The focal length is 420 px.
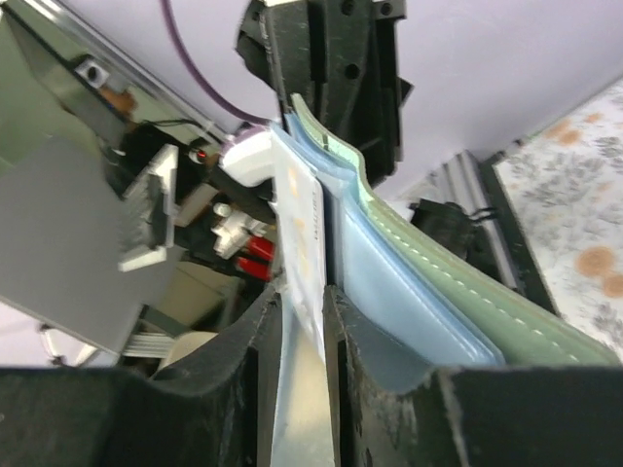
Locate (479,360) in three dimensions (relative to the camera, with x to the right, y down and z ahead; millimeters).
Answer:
(34, 26, 86)

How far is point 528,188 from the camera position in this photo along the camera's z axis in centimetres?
60.4

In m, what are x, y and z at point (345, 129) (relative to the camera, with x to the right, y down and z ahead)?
(0.017, -0.053, 0.216)

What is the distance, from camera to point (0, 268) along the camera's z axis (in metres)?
1.873

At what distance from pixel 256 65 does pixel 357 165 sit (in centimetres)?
24.2

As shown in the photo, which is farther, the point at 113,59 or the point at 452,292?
the point at 113,59

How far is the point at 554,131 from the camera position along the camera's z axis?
0.630m

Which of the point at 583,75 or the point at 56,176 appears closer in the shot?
the point at 583,75

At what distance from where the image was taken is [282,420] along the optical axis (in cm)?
72.3

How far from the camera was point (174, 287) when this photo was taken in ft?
10.065

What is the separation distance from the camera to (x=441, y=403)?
0.035 meters

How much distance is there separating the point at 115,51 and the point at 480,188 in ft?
2.113

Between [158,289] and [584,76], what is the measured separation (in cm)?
219.0

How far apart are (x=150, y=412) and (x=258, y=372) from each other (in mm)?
50

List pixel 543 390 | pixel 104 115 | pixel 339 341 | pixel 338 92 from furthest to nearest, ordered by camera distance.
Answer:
pixel 104 115
pixel 338 92
pixel 339 341
pixel 543 390

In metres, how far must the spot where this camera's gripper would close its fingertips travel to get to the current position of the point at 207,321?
3.156

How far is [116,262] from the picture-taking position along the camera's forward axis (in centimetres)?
224.1

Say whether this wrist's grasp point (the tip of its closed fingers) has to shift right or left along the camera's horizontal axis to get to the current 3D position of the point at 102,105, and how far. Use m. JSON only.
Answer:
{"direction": "left", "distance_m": 0.290}

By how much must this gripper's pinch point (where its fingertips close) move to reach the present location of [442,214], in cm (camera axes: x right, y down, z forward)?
(15.5, -4.2, 34.3)

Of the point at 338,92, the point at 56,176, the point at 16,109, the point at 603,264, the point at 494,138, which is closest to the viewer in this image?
the point at 338,92

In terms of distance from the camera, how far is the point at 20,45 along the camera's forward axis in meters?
0.618

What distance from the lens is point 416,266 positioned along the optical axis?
10.8 centimetres

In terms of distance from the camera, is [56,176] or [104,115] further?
[56,176]

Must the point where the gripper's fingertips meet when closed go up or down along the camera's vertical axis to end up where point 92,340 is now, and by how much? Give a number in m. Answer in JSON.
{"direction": "down", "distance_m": 0.498}

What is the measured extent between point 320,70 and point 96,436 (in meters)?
0.214

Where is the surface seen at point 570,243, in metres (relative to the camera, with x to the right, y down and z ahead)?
(0.308, 0.012, 0.501)

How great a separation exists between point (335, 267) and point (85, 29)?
29.02 inches
